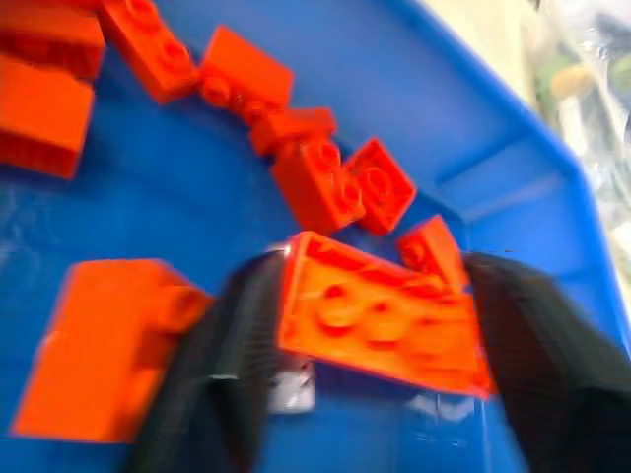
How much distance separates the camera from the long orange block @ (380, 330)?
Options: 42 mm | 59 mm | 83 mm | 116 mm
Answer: 116 mm
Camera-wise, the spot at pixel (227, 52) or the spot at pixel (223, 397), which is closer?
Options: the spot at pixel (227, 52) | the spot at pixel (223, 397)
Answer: the spot at pixel (223, 397)
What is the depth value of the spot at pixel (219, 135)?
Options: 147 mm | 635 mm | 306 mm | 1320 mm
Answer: 147 mm
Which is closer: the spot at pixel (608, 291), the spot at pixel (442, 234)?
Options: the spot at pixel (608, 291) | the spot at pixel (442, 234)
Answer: the spot at pixel (608, 291)
